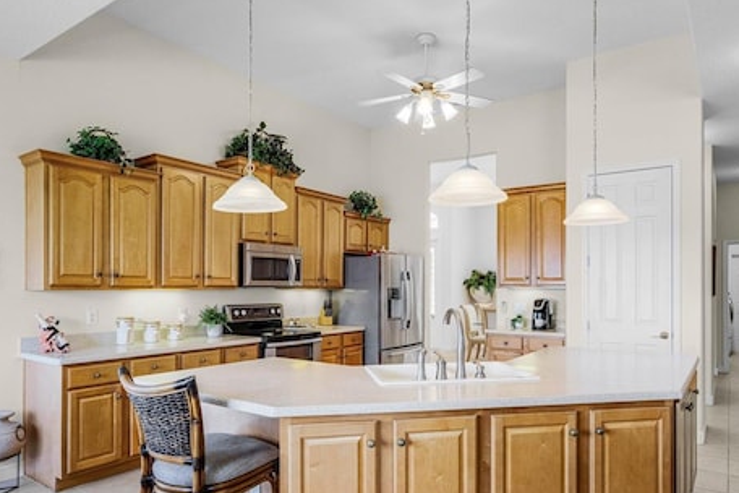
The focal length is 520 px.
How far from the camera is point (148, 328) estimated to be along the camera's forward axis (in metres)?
4.27

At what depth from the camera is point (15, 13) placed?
3262 millimetres

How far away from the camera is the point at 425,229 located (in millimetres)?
6782

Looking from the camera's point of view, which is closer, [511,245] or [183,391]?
[183,391]

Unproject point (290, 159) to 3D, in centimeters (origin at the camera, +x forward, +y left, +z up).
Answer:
(543, 79, 87)

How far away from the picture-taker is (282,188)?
5379mm

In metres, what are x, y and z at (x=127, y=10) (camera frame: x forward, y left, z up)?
(4.38, 1.92, 1.86)

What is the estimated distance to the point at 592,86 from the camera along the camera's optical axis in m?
4.82

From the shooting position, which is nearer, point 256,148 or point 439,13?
point 439,13

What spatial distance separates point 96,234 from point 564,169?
4.56m

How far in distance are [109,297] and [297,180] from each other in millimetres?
2478

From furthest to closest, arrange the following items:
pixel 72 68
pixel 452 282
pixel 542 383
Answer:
1. pixel 452 282
2. pixel 72 68
3. pixel 542 383

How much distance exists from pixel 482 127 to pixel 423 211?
4.07ft

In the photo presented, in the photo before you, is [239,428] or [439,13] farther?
[439,13]

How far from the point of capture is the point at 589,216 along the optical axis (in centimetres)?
310

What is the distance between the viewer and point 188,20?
14.7 feet

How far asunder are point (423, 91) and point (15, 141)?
2990 mm

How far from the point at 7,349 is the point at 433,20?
157 inches

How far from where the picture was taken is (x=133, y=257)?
4.14 meters

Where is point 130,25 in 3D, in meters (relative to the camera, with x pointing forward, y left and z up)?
(4.59, 1.99, 1.83)

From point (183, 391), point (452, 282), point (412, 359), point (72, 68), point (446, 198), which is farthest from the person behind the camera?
point (452, 282)

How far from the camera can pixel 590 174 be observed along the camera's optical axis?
4.73 metres

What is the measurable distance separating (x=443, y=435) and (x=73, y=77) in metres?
3.92
